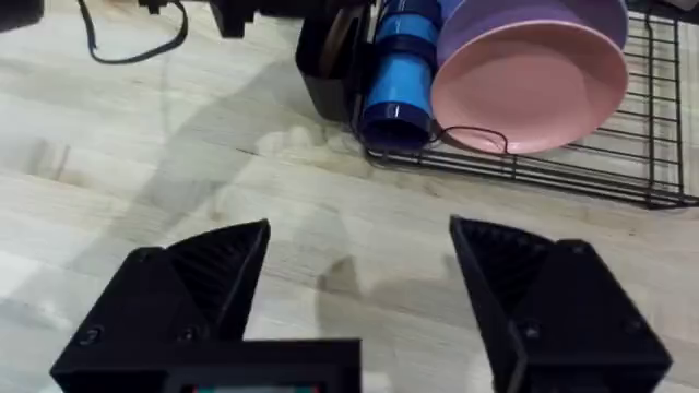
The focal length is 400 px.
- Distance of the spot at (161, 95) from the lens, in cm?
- 50.5 centimeters
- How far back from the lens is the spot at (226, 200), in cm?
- 46.9 centimeters
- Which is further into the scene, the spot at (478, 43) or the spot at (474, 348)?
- The spot at (474, 348)
